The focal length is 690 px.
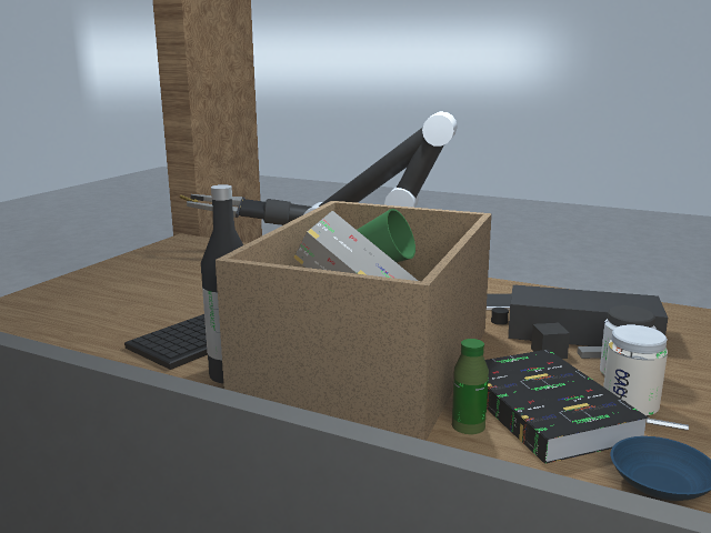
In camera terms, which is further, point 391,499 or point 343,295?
point 343,295

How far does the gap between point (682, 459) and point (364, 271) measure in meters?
0.476

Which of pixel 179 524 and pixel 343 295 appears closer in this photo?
pixel 179 524

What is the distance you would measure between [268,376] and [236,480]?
44.3cm

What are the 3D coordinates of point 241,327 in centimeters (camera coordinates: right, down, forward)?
(-15.8, 8.4, 95.8)

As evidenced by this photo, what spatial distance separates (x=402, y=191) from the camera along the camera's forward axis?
145.4 centimetres

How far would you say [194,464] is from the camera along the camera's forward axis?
0.539 m

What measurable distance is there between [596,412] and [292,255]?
521mm

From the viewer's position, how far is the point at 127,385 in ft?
1.803

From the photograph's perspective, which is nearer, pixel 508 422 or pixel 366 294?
pixel 366 294

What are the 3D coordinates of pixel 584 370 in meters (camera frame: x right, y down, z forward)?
(0.367, 0.166, 1.107)

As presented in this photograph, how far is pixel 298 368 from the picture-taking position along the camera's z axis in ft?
3.092

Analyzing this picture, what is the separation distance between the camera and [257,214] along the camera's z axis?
160.1 centimetres

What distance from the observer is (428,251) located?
1.241 m

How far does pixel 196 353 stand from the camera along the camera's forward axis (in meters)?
1.147

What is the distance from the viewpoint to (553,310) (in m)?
1.191

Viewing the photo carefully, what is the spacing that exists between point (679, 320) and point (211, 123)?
4.908 feet
